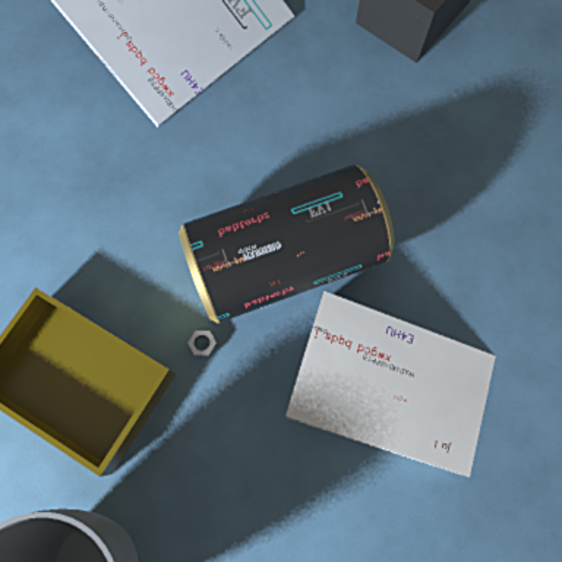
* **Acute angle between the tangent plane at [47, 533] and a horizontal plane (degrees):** 77
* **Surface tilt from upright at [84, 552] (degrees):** 90
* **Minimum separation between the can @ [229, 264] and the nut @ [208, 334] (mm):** 10
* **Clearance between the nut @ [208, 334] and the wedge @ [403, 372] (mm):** 57
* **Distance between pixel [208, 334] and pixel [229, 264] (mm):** 66
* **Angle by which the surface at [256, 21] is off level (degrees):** 24
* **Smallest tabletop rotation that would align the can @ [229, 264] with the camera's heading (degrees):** 71
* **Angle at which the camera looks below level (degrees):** 74
